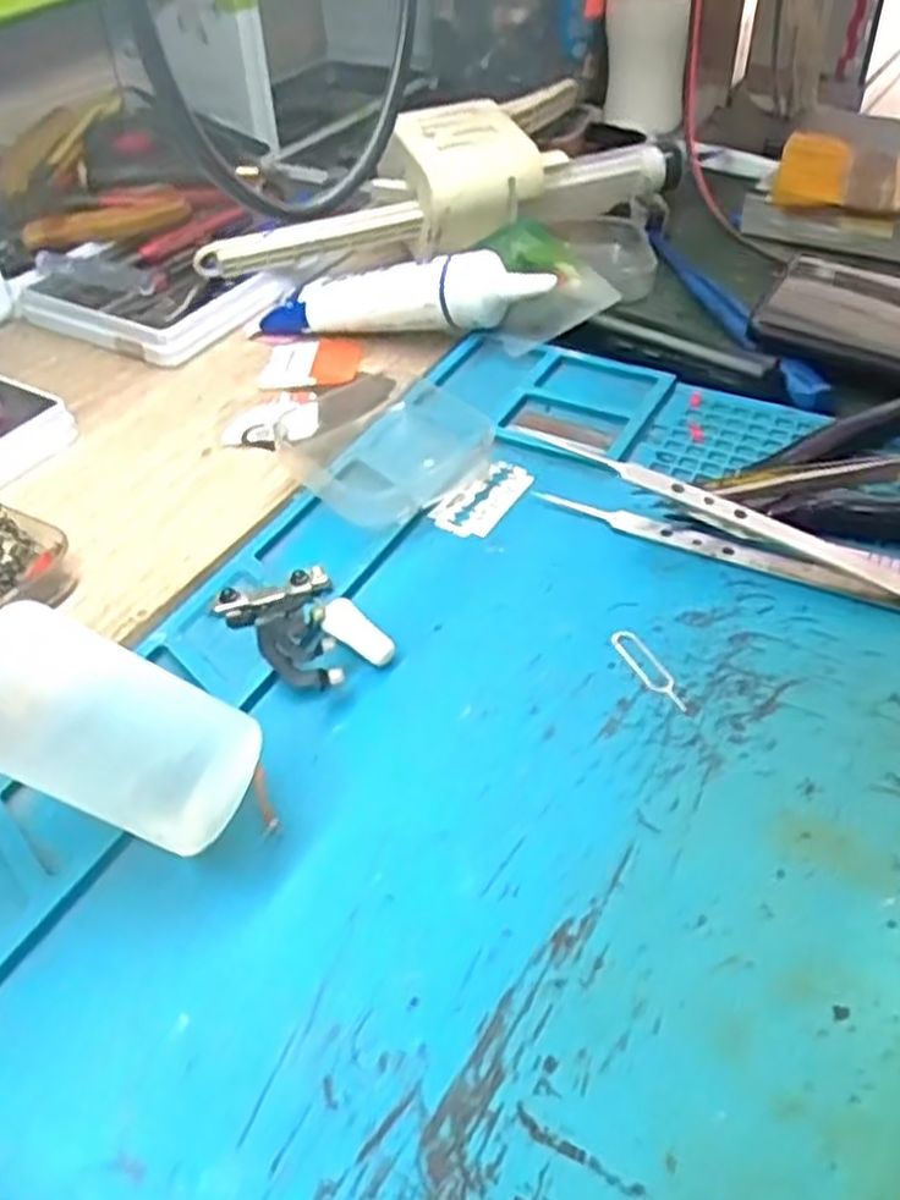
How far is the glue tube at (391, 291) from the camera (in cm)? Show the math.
Edges: (266, 313), (555, 287)
Real span ~ 12.3 cm
Span in the image = sqrt((555 - 266)**2 + (313 - 287)**2) = 290 px
Focal length ~ 960 px
Distance from the camera = focal length * real span / span in the image = 960 * 12.3 / 290 = 40.7 cm
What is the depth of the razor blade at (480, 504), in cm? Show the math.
Edges: (513, 464), (450, 533)
Real span ~ 3.2 cm
Span in the image = sqrt((513 - 450)**2 + (533 - 464)**2) = 93 px
Distance from the camera = focal length * real span / span in the image = 960 * 3.2 / 93 = 33.0 cm
